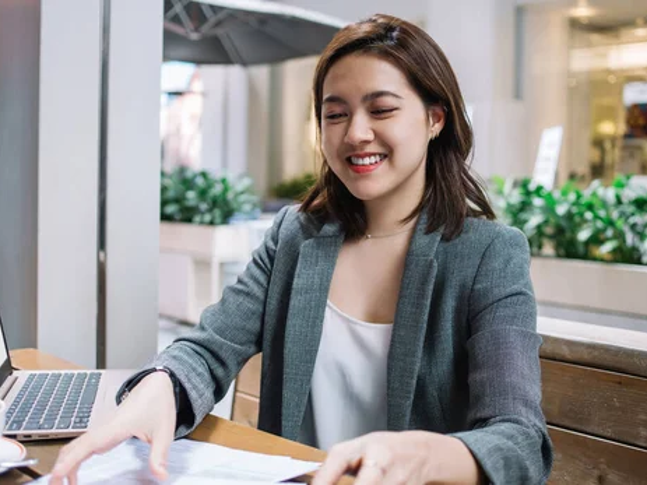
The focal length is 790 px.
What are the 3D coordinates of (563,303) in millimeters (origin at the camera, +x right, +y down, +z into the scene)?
(1336, 342, 4362)

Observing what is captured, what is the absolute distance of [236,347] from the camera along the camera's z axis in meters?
1.37

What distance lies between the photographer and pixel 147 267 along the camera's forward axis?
2.08 metres

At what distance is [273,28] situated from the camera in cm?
544

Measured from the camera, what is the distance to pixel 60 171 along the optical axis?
1928mm

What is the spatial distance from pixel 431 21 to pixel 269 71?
3.63m

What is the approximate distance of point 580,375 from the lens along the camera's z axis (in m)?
1.58

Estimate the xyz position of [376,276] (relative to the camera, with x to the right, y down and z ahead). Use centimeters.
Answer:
(9, 6, 139)

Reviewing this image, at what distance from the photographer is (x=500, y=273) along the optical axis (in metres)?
1.23

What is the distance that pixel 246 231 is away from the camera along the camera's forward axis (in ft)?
19.2

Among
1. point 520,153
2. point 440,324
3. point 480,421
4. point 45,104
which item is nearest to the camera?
point 480,421

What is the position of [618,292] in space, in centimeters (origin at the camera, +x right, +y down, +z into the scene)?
(155, 26, 411)

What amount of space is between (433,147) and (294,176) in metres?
9.88

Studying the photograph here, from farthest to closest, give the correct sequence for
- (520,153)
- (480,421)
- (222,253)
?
(520,153) → (222,253) → (480,421)

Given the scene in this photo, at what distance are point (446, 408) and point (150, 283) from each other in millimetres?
1053

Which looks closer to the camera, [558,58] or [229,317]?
[229,317]

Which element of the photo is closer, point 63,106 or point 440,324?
point 440,324

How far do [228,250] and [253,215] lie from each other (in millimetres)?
556

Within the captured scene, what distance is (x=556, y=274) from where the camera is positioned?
14.4 ft

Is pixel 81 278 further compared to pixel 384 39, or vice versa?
pixel 81 278

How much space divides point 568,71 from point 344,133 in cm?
775

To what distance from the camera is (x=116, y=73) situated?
1987 millimetres

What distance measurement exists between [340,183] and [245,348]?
14.2 inches
